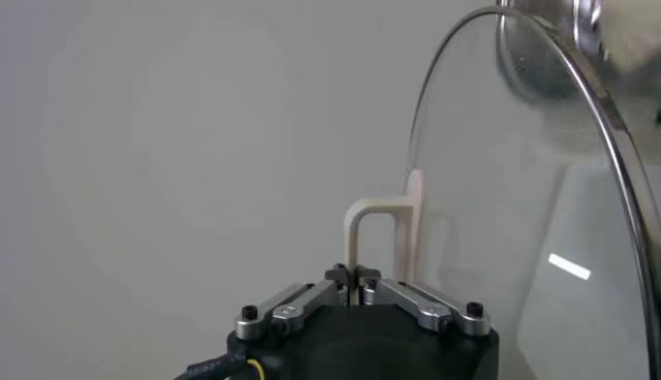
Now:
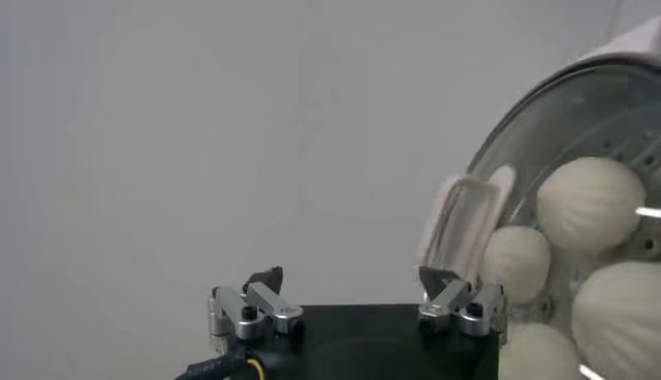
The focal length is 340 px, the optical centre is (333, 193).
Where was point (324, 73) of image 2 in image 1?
out of view
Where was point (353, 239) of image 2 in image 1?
[392, 35]
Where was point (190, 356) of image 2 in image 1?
[252, 197]
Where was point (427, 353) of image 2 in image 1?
on the gripper
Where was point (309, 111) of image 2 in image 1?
out of view
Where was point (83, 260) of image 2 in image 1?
[123, 125]
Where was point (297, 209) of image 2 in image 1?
[323, 14]
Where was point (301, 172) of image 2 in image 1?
out of view
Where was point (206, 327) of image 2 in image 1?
[259, 166]
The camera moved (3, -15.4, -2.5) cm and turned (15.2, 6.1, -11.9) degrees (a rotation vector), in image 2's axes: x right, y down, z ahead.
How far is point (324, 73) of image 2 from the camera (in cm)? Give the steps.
Same point in image 1: out of view, so can't triangulate
Depth ≈ 57.0 cm
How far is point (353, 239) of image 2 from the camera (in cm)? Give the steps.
Same point in image 1: (392, 35)
Lens distortion: small
Without the rotation = (392, 35) rotated by (-15.2, -6.1, 11.9) degrees = (372, 146)
Disparity in y = 146 - 239 = -93 px
Pixels from centre = 146 - 193 = -47 px
Depth = (focal length × move down - pixels from centre × move ahead) / disparity = (340 × (-15.4) - (-47) × (-2.5)) / (-93) = (-5236 - 117.5) / (-93) = -5353.5 / (-93) = 57.6 cm
